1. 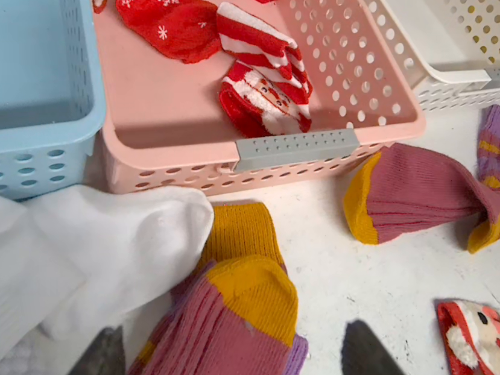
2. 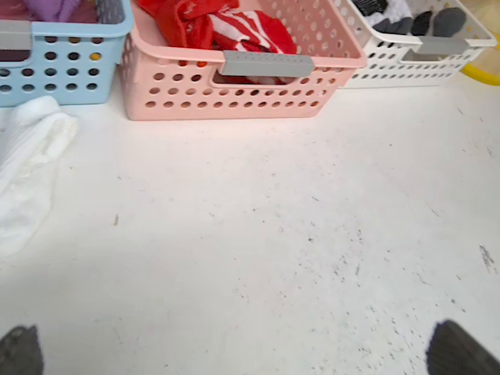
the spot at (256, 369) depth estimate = 27.3 centimetres
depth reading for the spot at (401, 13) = 41.3 centimetres
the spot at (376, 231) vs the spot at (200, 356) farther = the spot at (376, 231)
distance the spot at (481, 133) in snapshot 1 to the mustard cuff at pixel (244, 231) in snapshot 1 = 29.0 centimetres
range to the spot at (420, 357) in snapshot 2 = 32.3 centimetres
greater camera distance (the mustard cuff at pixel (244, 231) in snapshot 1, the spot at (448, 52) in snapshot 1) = the spot at (448, 52) in snapshot 1
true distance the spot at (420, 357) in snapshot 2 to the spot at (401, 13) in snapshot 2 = 29.9 centimetres
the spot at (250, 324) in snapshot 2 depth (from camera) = 28.5 centimetres
